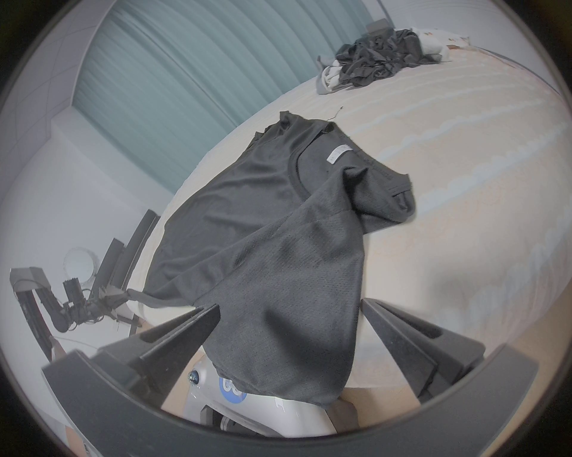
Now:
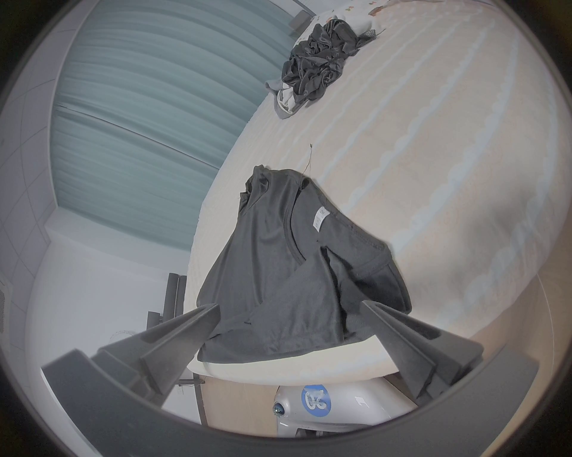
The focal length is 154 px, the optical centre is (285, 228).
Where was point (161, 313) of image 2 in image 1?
[125, 244]
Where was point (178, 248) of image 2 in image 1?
[168, 190]
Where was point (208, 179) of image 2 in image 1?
[222, 133]
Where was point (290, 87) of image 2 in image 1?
[340, 66]
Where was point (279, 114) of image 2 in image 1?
[318, 89]
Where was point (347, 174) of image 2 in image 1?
[362, 143]
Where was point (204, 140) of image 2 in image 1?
[235, 94]
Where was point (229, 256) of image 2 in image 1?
[207, 197]
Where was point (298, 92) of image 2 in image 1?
[345, 71]
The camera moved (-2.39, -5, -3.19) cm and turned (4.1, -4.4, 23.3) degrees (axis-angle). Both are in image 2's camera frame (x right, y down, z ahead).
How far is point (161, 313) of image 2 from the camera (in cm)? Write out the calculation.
In image 1: (125, 244)
Lens distortion: too large to triangulate
Estimated depth ~ 162.7 cm
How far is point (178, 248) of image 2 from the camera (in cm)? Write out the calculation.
In image 1: (168, 190)
Lens distortion: too large to triangulate
Estimated depth ~ 238.0 cm
